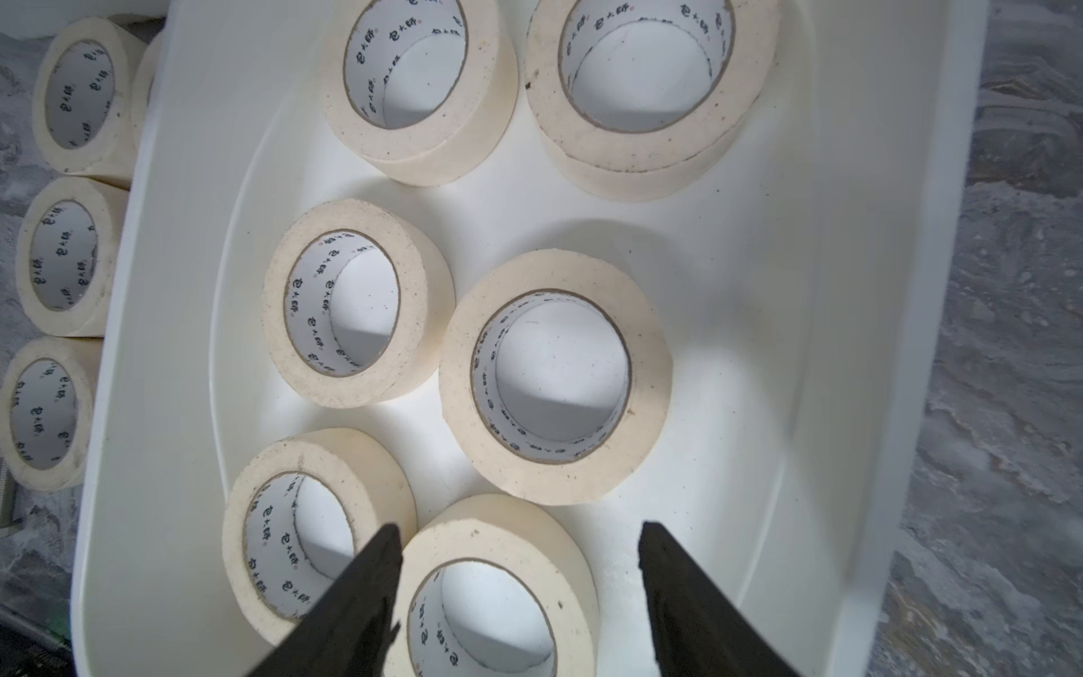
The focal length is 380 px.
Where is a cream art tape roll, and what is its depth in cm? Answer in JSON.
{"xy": [302, 553], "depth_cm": 26.1}
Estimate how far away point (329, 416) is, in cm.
25.7
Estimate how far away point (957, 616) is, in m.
0.176
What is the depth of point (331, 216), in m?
0.226
